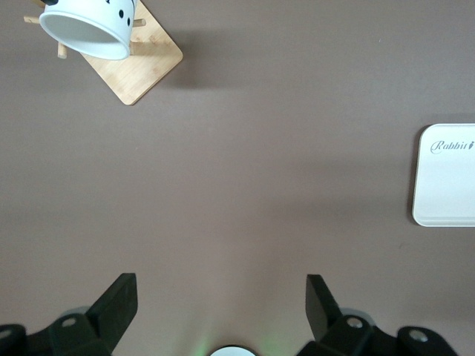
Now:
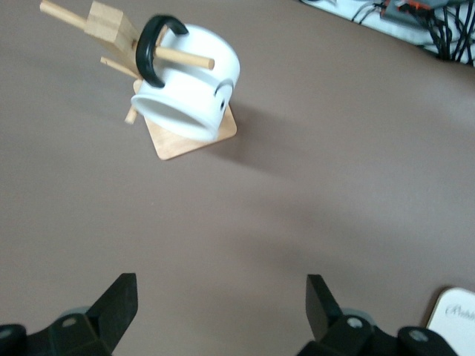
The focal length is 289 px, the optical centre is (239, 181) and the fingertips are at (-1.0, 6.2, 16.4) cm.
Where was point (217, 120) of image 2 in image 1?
[123, 29]
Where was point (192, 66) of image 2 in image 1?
out of view
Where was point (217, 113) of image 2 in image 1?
[119, 20]
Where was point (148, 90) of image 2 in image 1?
[48, 8]
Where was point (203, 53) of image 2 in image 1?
out of view
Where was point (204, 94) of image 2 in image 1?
[97, 2]
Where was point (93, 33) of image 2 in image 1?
out of view
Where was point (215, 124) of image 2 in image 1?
[124, 34]
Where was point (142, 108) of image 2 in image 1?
[63, 38]
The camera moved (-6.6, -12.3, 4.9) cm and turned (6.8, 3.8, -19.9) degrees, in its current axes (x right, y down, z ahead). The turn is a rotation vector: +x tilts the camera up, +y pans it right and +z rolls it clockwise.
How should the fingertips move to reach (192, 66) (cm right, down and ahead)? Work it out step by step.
Match in image 1: out of view, so can't triangulate
Depth ≈ 26.3 cm
Right of the camera = (x - centre x) · depth / focal length = (192 - 239) · 26.3 / 289 = -4.3 cm
Down from the camera = (y - centre y) · depth / focal length = (66 - 181) · 26.3 / 289 = -10.5 cm
From the fingertips = (right, down, depth) - fingertips = (-4.3, -10.5, 26.3) - (-1.0, 6.2, 16.4) = (-3.3, -16.7, 9.9) cm
Between the fingers? no
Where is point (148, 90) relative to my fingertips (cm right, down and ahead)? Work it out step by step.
Match in image 1: (48, 8)
Lens distortion: small
With the camera's turn undone = (48, 8) rotated by (-6.8, -3.8, 19.9) degrees = (99, -9)
Disparity in y = -9 - 90 = -99 px
Pixels from centre = -9 - 181 = -190 px
Depth = (focal length · move down - pixels from centre · move ahead) / disparity = (289 · (-12.3) - (-190) · 4.9) / (-99) = (-3554.7 - (-931)) / (-99) = -2623.7 / (-99) = 26.5 cm
Right of the camera = (x - centre x) · depth / focal length = (148 - 239) · 26.5 / 289 = -8.3 cm
Down from the camera = (y - centre y) · depth / focal length = (90 - 181) · 26.5 / 289 = -8.3 cm
From the fingertips = (right, down, depth) - fingertips = (-8.3, -8.3, 26.5) - (-1.0, 6.2, 16.4) = (-7.3, -14.5, 10.1) cm
Between the fingers? no
